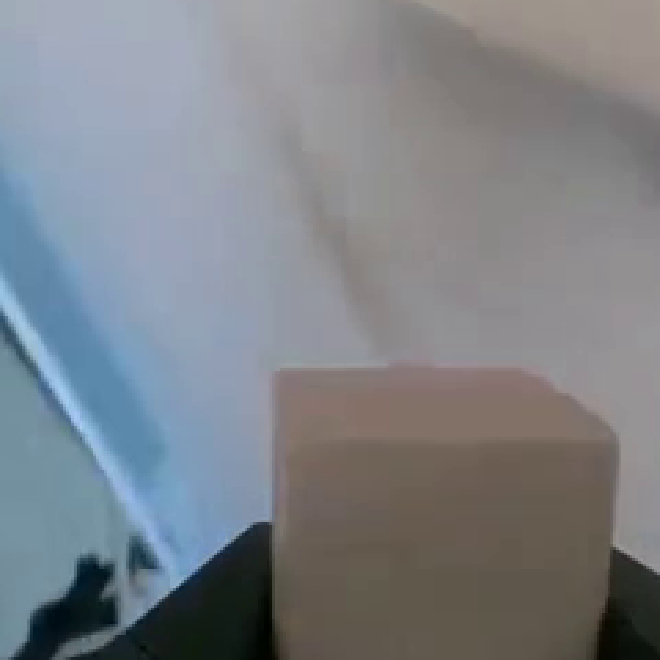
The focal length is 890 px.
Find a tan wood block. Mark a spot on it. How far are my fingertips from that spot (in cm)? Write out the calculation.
Where the fingertips would meet: pixel (399, 564), depth ≈ 10.9 cm
Tan wood block: pixel (441, 570), depth ≈ 7.7 cm
Ahead = object depth − fingertip depth = 7.7 − 10.9 = -3.2 cm
Right of the fingertips ≈ 0.1 cm
Down from the fingertips ≈ -0.5 cm
Total distance = √(ahead² + right² + down²) = √((-3.2)² + 0.1² + (-0.5)²) = 3.2 cm
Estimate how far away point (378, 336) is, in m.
0.151
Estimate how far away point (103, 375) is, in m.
0.169
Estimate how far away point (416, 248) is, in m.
0.142
